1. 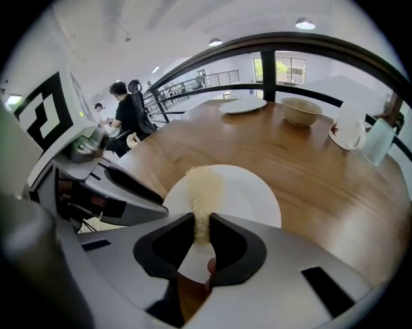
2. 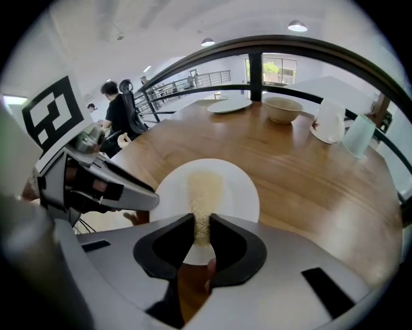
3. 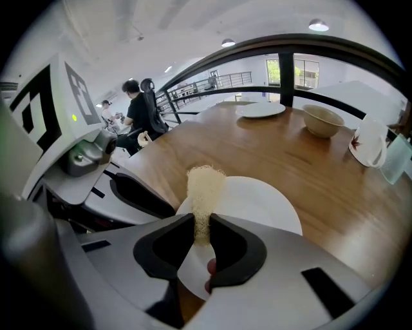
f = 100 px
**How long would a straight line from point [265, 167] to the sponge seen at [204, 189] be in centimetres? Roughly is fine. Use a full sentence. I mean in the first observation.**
The actual distance between point [265, 167] and the sponge seen at [204, 189] is close to 10 centimeters.

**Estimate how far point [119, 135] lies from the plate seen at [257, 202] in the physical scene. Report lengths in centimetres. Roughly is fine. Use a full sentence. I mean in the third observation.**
Measured in 3D, the distance from the plate seen at [257, 202] to point [119, 135] is 175 centimeters.

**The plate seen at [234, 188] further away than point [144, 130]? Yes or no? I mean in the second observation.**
No

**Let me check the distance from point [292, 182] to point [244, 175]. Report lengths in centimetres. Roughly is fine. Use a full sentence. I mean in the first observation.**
The distance of point [292, 182] from point [244, 175] is about 7 centimeters.

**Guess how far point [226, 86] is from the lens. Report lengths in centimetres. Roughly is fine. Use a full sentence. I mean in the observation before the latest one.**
Point [226, 86] lies at roughly 43 centimeters from the camera.

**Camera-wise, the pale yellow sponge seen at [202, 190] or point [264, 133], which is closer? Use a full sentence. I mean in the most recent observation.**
Of the pale yellow sponge seen at [202, 190] and point [264, 133], the shallower in depth is the pale yellow sponge seen at [202, 190].

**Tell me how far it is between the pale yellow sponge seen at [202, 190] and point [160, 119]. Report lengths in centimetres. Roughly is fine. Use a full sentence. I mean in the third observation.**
The direct distance between the pale yellow sponge seen at [202, 190] and point [160, 119] works out to 144 centimeters.

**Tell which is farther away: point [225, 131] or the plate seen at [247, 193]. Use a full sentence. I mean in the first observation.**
Comparing how far point [225, 131] and the plate seen at [247, 193] are from the camera, the farther is point [225, 131].

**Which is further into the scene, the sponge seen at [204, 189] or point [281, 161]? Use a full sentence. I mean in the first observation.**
For the sponge seen at [204, 189] versus point [281, 161], the deeper object is point [281, 161].

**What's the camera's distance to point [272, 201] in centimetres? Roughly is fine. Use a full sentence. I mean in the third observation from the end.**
Seen from the camera, point [272, 201] lies at a depth of 10 centimeters.

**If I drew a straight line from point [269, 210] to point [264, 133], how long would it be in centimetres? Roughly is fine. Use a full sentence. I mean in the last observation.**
The distance of point [269, 210] from point [264, 133] is about 18 centimeters.

